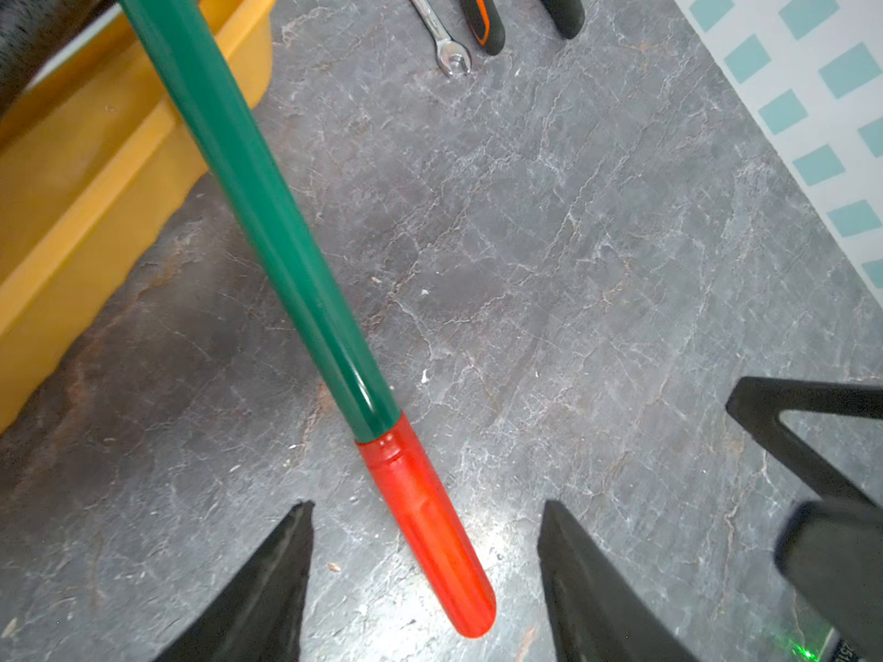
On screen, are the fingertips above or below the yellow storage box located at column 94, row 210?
below
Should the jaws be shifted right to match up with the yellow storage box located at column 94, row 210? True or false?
false
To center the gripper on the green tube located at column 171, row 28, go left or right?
left
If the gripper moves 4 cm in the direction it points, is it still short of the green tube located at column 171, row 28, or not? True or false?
true
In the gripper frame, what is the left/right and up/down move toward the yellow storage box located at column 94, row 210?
0.107 m to the left; 0.064 m up
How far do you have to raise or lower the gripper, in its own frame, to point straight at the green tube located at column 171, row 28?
0.114 m up
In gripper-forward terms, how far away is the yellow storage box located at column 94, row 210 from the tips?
approximately 0.061 m
